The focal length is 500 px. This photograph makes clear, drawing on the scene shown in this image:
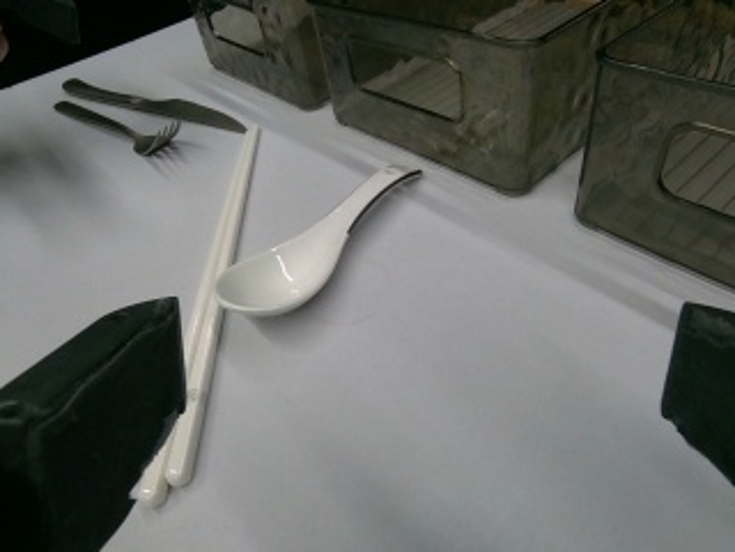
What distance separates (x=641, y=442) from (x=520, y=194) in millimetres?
133

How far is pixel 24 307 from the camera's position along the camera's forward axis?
0.255 m

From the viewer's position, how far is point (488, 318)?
0.199 m

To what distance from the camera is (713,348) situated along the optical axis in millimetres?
74

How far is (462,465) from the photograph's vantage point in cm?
16.0

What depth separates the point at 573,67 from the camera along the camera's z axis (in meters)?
0.222

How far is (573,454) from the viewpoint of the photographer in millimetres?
156

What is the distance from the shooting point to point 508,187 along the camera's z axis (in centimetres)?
24.7

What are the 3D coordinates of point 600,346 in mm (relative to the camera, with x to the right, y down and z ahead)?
(85, 26, 181)

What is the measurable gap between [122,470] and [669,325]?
0.184 meters

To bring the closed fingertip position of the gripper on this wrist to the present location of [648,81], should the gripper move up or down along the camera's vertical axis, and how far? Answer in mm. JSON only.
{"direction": "up", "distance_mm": 74}

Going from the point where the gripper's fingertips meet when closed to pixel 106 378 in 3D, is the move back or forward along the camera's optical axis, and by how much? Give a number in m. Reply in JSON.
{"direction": "back", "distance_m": 0.049}

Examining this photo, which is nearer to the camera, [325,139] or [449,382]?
[449,382]

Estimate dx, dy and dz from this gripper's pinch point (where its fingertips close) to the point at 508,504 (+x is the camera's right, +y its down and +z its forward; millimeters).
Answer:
(33, 62, 37)

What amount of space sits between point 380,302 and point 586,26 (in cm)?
14.9

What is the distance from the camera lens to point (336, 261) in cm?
22.5

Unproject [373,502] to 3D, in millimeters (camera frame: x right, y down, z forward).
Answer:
(2, 71, 157)

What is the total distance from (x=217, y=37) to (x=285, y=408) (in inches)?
12.76

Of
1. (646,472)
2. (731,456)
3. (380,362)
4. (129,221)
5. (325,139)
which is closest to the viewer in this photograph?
(731,456)

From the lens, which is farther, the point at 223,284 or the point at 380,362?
the point at 223,284

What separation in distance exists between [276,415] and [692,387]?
141 millimetres

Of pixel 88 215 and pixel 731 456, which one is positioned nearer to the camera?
pixel 731 456

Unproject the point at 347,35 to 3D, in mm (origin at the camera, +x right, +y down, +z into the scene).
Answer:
(-11, -130, 270)

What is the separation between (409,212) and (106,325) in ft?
0.639

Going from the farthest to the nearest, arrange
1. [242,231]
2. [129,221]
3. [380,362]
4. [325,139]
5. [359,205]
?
[325,139] > [129,221] > [242,231] > [359,205] > [380,362]

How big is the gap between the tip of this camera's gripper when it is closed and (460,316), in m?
0.094

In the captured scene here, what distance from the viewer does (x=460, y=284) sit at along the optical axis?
21.5 centimetres
